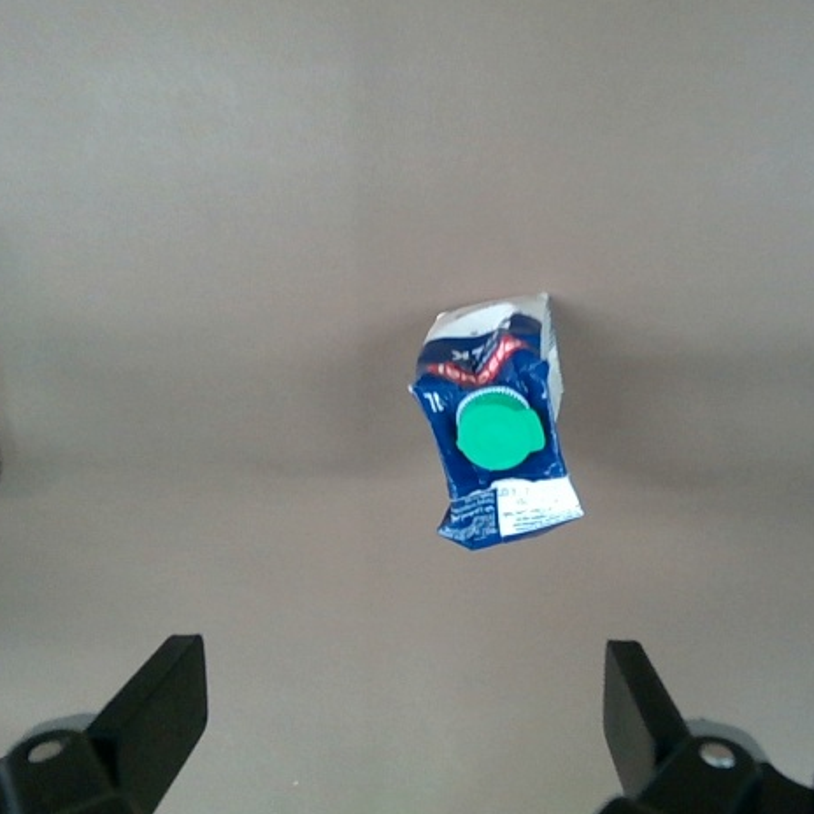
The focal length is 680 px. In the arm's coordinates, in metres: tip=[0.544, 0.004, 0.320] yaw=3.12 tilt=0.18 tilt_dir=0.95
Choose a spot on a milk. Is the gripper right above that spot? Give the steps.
Milk: at (497, 448)
Going straight down, the gripper lands at: (456, 481)
Error right in the image ≈ 0.017 m
Error up in the image ≈ 0.015 m
Image right, in the arm's axes = (cos(yaw), sin(yaw)) = (cos(3.12), sin(3.12)) = (-1.000, 0.022)
Image up, in the arm's axes = (-sin(yaw), cos(yaw)) = (-0.022, -1.000)
Move = error right × image right + error up × image up = 0.017 × (-1.000, 0.022) + 0.015 × (-0.022, -1.000) = (-0.017, -0.015) m
Goal = tip + move = (0.544, 0.004) + (-0.017, -0.015) = (0.527, -0.011) m
Distance to move = √((-0.017)² + (-0.015)²) = 0.023 m
Lined up (within 0.02 m)? 0.023 ≥ 0.02, so no
